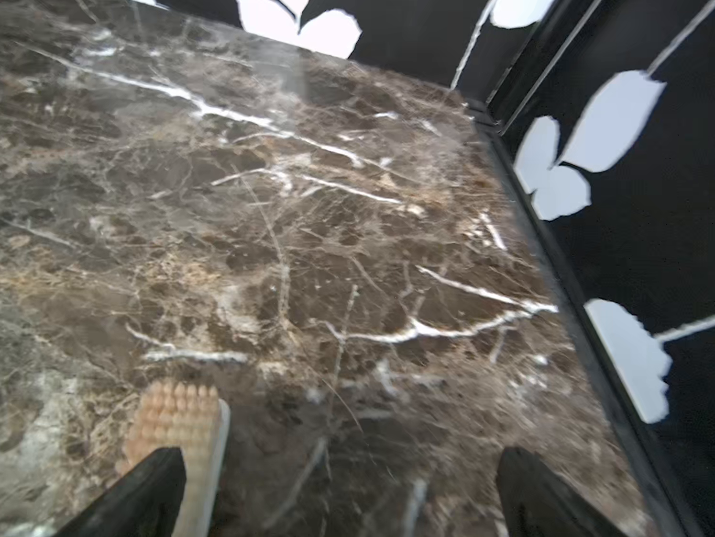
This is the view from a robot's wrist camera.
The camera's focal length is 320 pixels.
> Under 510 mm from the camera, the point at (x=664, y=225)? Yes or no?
yes
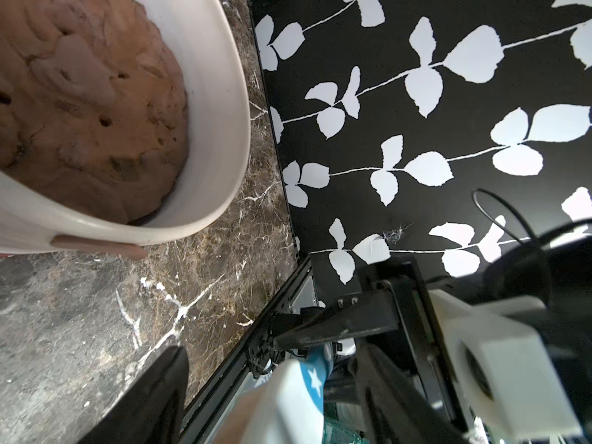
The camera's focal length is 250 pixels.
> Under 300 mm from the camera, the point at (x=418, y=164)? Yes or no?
no
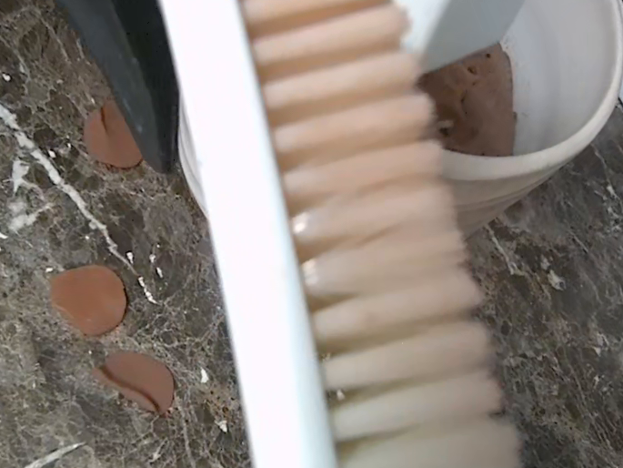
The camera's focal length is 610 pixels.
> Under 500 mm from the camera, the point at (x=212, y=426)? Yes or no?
yes
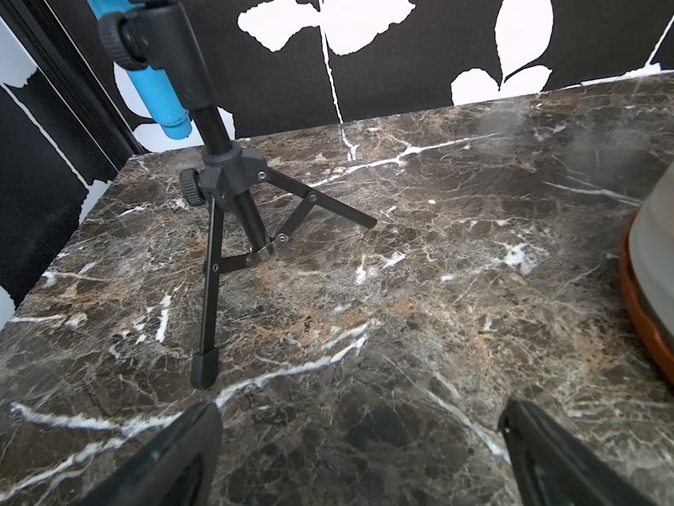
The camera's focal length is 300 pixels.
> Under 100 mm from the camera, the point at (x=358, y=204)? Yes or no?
no
